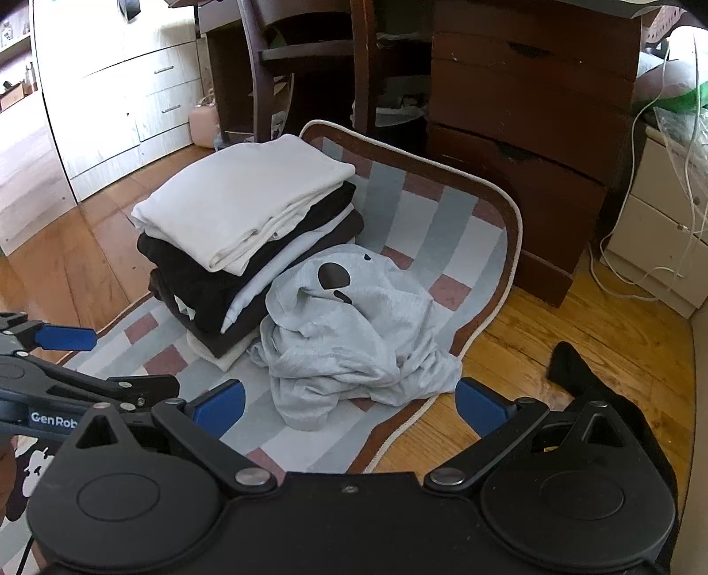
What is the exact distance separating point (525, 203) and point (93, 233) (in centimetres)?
121.1

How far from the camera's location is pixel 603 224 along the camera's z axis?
597mm

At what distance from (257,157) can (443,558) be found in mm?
588

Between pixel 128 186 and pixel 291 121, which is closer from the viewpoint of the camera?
pixel 291 121

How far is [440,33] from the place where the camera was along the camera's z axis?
390mm

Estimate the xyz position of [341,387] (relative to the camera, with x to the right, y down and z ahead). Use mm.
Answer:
(-6, 91, 385)

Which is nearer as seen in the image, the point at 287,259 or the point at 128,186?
the point at 287,259

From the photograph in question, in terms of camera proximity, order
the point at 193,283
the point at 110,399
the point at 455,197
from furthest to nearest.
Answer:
the point at 455,197 > the point at 193,283 > the point at 110,399

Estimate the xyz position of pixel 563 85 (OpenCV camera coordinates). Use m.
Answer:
(0.316, -0.327, 0.320)

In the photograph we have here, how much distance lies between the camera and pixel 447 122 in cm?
50.0

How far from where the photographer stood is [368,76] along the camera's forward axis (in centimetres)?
46.0

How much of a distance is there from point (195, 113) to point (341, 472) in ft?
4.835

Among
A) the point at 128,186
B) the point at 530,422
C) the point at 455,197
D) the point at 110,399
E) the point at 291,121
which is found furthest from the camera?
the point at 128,186

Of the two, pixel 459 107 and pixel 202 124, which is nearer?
pixel 459 107

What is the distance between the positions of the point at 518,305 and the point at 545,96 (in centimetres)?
37.2

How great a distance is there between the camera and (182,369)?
1.593 ft

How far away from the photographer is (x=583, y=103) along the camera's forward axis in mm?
317

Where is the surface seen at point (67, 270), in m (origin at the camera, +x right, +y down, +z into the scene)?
(-0.827, -0.116, 0.721)

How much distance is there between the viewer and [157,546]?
35mm

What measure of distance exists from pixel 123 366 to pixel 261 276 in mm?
316

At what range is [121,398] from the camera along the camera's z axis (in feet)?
0.405

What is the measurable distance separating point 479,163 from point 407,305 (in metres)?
0.316

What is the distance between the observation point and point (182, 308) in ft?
1.492
